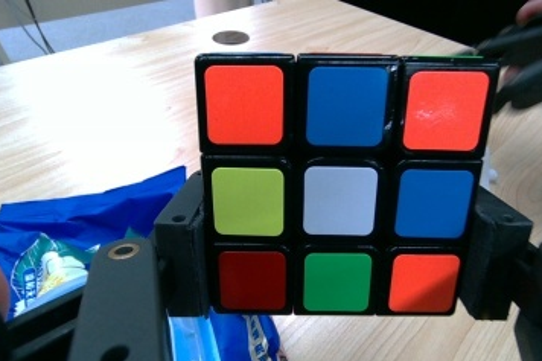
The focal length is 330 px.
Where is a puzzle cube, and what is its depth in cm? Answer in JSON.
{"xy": [344, 183], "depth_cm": 7.5}
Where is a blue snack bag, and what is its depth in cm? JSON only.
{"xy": [82, 229], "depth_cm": 18.7}
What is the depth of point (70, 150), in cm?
26.4
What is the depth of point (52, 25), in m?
1.271
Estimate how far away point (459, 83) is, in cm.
6.9
